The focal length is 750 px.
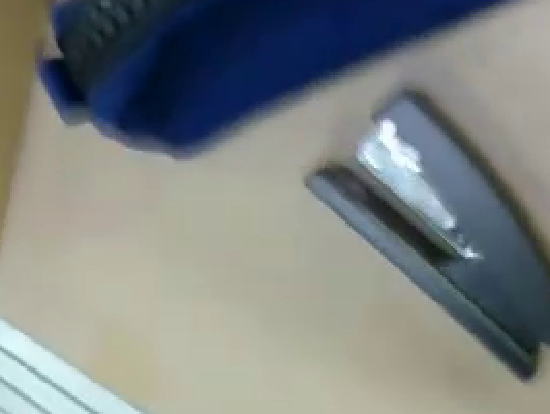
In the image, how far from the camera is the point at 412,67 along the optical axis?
30.8 centimetres

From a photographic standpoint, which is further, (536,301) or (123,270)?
(123,270)

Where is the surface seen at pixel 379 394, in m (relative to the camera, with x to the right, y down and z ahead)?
(0.049, 0.084, 0.337)

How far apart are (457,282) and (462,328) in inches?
1.49

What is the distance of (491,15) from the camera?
0.958 feet

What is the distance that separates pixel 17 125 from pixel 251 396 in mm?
184

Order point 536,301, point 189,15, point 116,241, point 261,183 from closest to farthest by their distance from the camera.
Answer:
point 189,15, point 536,301, point 261,183, point 116,241

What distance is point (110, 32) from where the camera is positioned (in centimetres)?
25.8

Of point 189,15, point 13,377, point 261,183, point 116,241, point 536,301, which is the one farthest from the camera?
point 13,377

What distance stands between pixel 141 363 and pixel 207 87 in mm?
163

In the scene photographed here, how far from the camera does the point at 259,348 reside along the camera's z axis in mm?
357

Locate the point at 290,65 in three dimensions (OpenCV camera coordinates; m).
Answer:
(0.007, -0.056, 0.295)

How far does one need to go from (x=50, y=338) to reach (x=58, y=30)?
0.201 metres

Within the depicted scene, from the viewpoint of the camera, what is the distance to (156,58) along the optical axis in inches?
10.49

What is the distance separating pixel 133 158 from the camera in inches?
14.35

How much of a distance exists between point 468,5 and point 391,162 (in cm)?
6.9

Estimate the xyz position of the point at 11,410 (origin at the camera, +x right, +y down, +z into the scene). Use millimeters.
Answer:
(-230, 177, 616)

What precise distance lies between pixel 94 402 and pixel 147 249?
265 millimetres

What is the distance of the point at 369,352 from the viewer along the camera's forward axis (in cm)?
33.6

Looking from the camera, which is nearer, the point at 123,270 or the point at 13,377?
the point at 123,270

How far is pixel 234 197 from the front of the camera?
1.143 ft

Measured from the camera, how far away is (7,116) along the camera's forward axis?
0.366m

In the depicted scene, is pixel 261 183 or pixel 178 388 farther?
pixel 178 388
